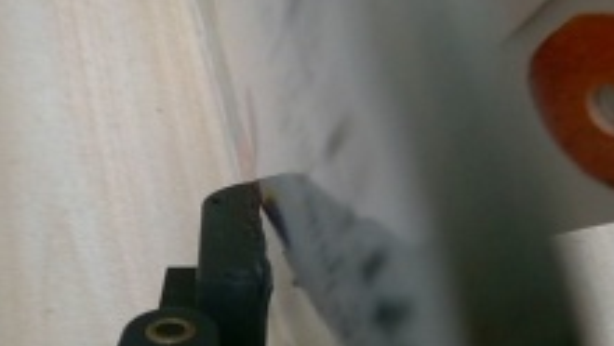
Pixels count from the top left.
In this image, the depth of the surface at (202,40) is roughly 15.8 cm.
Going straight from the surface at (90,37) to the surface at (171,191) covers 4.6 cm.
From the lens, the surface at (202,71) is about 15.6 cm away.
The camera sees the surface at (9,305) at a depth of 13.9 cm.
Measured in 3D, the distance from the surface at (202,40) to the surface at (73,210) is 5.5 cm.
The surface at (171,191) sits 14.9 cm from the camera.
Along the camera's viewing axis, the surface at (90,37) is 15.4 cm out.
